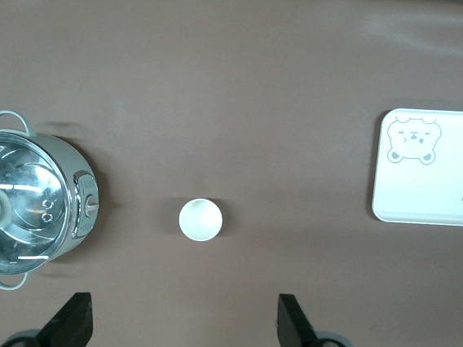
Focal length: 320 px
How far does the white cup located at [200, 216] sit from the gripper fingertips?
40.6 cm
